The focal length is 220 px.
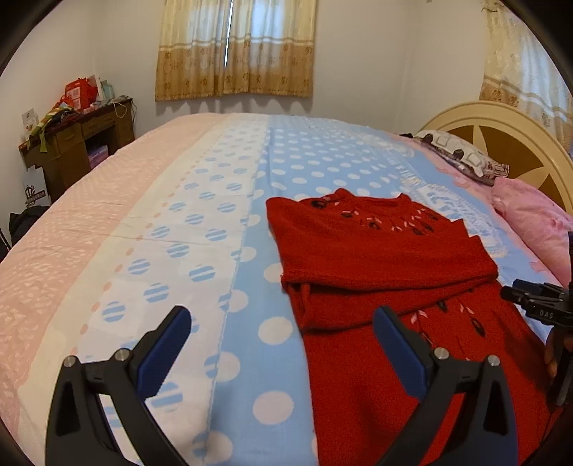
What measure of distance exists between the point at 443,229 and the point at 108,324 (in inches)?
17.79

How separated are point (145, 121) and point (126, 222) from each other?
70.51 inches

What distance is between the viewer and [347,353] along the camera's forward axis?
144 mm

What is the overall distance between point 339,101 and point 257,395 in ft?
6.223

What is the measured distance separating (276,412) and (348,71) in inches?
77.27

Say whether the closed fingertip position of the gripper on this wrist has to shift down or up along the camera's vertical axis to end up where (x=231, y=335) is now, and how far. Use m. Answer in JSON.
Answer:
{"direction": "down", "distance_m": 0.035}

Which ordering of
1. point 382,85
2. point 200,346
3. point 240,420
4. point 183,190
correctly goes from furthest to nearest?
point 382,85
point 183,190
point 200,346
point 240,420

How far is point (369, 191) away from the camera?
36.9cm

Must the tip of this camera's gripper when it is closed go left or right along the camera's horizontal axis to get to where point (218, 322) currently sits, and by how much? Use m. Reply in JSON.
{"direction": "left", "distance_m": 0.049}

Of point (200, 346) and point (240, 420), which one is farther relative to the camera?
point (200, 346)

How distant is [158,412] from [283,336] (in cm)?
11.3

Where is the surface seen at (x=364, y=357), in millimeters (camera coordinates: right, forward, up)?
(64, 140, -84)

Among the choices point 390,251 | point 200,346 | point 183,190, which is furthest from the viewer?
point 183,190

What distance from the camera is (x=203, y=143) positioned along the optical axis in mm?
509

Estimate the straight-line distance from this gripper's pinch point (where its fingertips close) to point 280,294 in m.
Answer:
0.062

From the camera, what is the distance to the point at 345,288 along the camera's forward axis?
180 mm

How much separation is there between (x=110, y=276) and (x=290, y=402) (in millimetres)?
210

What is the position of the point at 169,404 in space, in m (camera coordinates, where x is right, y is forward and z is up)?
(-0.075, 0.107, -0.108)

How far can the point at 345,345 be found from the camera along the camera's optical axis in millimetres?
149

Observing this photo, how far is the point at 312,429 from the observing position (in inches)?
4.04

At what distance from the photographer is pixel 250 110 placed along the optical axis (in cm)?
148.0

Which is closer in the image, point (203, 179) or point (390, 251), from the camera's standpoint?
point (390, 251)

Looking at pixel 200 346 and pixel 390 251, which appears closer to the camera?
pixel 200 346

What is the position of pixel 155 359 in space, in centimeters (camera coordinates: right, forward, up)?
(-4.6, 6.5, -4.3)

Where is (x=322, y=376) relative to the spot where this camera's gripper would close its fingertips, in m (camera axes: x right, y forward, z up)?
(0.030, 0.001, -0.056)

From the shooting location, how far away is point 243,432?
100 mm

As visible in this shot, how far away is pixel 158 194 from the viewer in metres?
0.311
